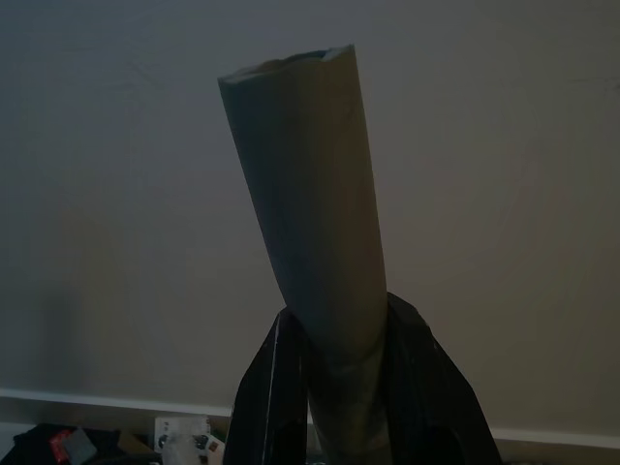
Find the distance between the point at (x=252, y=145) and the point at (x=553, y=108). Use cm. 41 cm.
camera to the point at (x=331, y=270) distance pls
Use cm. 7 cm.
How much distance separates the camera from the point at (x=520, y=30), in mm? 348 mm.
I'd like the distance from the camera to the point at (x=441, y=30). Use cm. 36 cm.
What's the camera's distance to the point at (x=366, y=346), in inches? 3 in.
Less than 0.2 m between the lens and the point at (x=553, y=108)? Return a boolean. False
